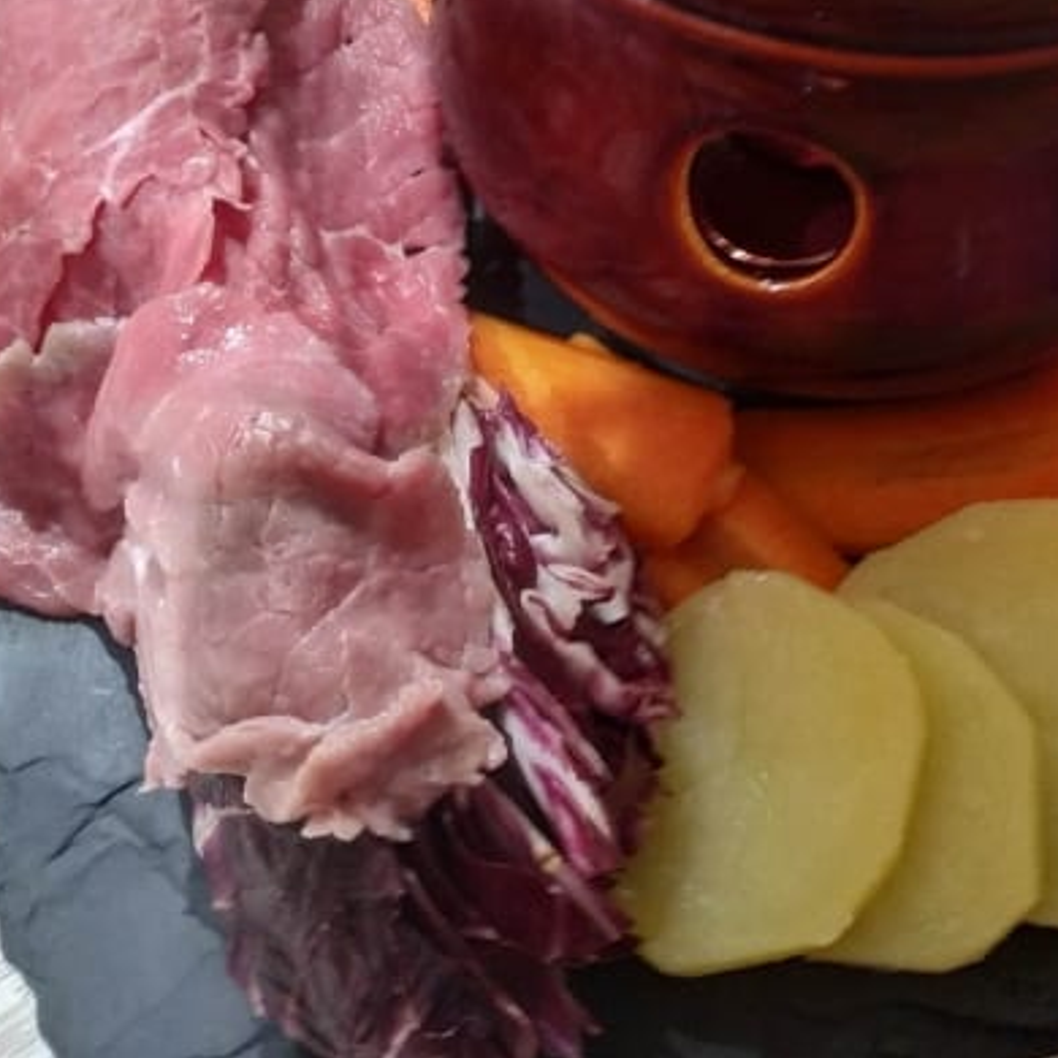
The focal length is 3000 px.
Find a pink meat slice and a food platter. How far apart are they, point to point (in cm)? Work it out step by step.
Pink meat slice: pixel (291, 573), depth ≈ 36.3 cm
Food platter: pixel (652, 1034), depth ≈ 37.6 cm
Gap in the image plane ≈ 7.4 cm
Depth gap = 37.6 - 36.3 = 1.3 cm
Total distance = sqrt(gap in the image plane^2 + depth gap^2) = sqrt(7.4^2 + 1.3^2) = 7.5 cm
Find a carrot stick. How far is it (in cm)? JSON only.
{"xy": [934, 454], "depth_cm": 41.8}
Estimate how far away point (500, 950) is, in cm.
36.5
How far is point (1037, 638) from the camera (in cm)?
39.6
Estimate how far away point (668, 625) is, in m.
0.397
